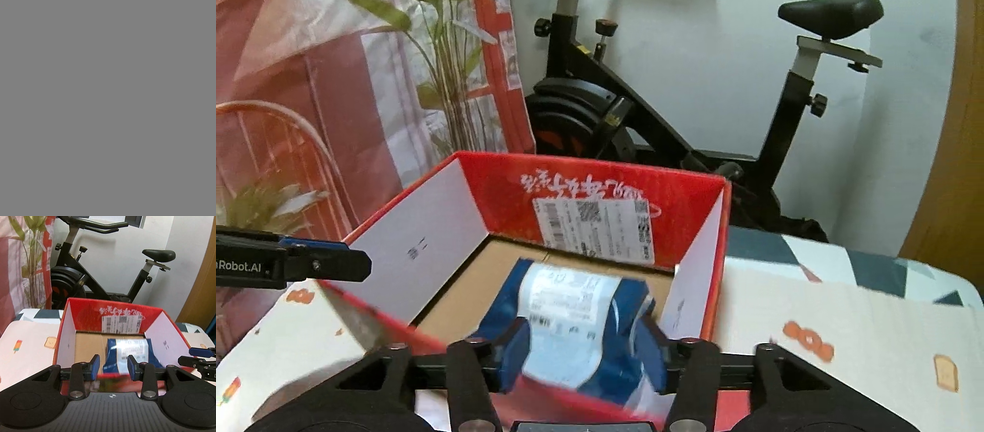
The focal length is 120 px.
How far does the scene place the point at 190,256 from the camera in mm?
612

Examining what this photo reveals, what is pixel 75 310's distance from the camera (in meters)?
0.340

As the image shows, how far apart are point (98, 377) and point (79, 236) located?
3.552 ft

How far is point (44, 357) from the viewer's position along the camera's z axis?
301 mm

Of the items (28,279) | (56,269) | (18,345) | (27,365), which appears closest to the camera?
(27,365)

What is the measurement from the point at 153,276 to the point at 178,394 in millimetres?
1235

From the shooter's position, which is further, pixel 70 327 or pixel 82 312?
pixel 82 312

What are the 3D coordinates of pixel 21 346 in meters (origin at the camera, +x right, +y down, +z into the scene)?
(-0.262, 0.067, 0.306)

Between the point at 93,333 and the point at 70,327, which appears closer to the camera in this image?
the point at 70,327

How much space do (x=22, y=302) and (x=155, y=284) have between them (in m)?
1.125

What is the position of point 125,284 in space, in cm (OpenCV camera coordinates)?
(16.5, -38.1, 112.5)

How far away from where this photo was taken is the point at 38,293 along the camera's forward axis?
56.6 centimetres

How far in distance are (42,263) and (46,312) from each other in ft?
0.938

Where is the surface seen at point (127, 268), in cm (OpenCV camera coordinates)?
(16.7, -50.2, 103.8)

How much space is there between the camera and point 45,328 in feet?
1.269

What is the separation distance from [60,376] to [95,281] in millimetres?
840

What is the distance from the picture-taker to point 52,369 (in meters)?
0.085

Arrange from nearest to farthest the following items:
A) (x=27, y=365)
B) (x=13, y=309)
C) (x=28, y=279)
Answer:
1. (x=27, y=365)
2. (x=13, y=309)
3. (x=28, y=279)

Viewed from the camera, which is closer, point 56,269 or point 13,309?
point 13,309

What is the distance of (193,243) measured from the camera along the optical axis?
55.2 cm

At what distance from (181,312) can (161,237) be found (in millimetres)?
724

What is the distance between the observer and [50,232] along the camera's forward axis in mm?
475

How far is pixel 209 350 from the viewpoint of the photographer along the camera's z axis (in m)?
0.176
